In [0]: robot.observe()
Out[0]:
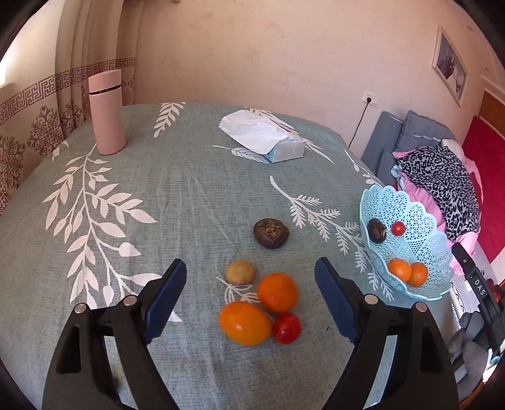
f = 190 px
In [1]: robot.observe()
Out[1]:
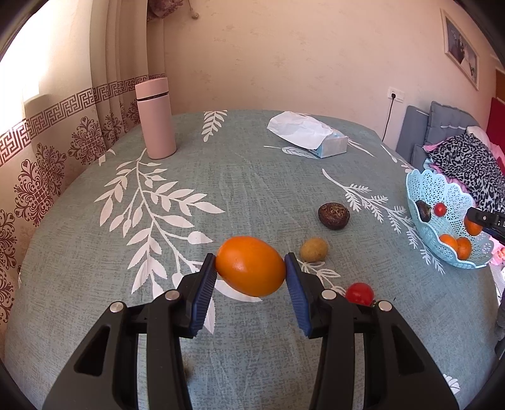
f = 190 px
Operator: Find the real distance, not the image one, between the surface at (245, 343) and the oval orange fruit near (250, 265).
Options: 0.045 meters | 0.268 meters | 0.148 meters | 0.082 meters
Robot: 0.082 meters
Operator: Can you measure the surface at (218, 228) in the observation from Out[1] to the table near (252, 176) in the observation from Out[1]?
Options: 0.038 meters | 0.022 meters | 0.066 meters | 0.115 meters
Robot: 0.115 meters
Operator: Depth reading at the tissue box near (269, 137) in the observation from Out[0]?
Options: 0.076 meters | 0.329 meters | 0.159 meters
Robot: 0.329 meters
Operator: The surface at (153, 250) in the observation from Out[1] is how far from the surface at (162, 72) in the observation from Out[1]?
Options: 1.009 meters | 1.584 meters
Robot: 1.009 meters
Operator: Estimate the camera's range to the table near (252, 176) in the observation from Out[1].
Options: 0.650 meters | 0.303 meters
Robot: 0.303 meters
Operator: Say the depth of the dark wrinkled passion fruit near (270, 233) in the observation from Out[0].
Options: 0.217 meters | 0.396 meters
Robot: 0.217 meters
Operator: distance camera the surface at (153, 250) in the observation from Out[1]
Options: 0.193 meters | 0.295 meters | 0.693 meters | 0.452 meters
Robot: 0.193 meters
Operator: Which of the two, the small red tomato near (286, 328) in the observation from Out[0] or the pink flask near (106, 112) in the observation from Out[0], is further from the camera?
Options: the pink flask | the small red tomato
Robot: the pink flask
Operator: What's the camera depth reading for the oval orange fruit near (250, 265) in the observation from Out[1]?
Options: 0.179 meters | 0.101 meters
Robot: 0.101 meters
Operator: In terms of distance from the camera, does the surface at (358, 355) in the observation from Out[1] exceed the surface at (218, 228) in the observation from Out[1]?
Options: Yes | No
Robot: No
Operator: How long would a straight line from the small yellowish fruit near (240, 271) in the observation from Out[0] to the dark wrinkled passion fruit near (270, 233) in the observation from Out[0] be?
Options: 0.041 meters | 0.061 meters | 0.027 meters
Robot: 0.061 meters
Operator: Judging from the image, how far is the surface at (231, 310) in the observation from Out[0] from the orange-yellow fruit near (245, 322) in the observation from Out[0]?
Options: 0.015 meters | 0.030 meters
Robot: 0.015 meters
